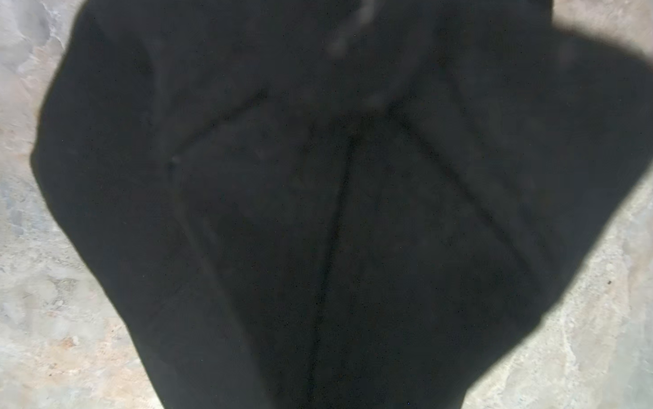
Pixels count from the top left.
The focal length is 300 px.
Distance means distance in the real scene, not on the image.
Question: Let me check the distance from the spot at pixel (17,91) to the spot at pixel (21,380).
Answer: 160 millimetres

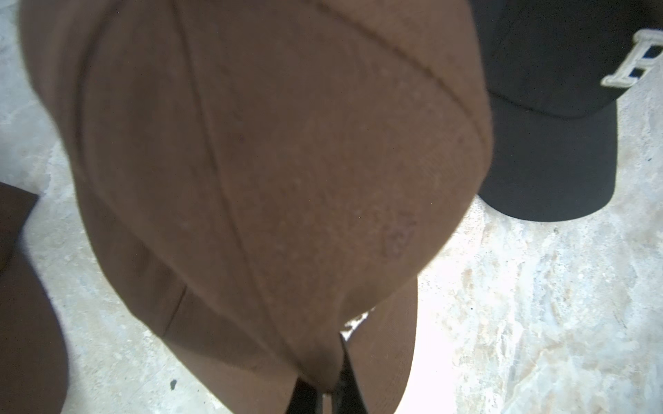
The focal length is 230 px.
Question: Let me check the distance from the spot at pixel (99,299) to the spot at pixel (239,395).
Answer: 122 millimetres

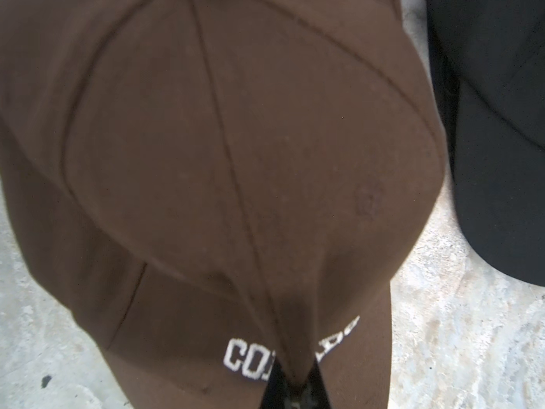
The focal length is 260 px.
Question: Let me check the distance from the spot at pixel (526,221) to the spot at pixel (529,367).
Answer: 110 millimetres

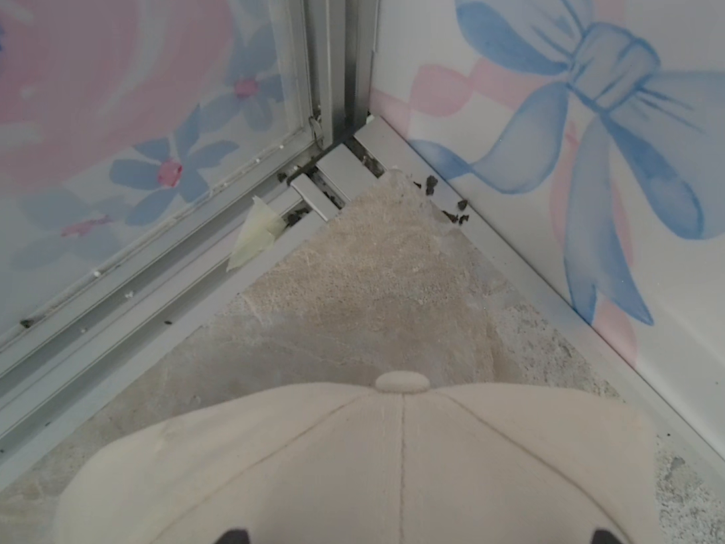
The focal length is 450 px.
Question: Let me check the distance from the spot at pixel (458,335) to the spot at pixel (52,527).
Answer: 179 millimetres

